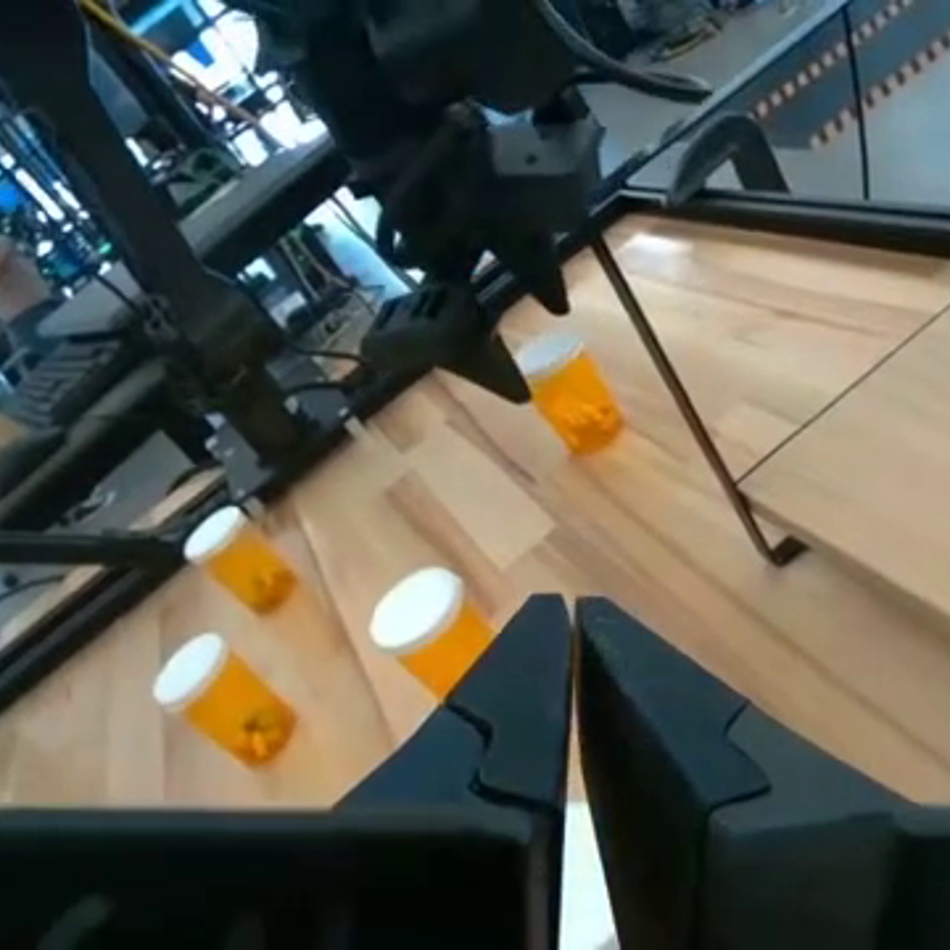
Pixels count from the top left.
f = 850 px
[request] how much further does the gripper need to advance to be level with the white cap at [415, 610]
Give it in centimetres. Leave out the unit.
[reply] 23.2
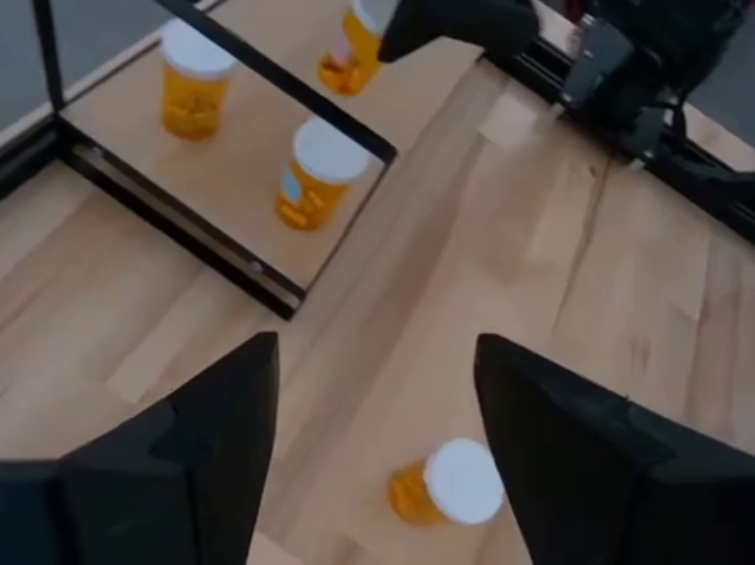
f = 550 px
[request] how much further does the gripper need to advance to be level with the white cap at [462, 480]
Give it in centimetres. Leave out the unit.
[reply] 14.4
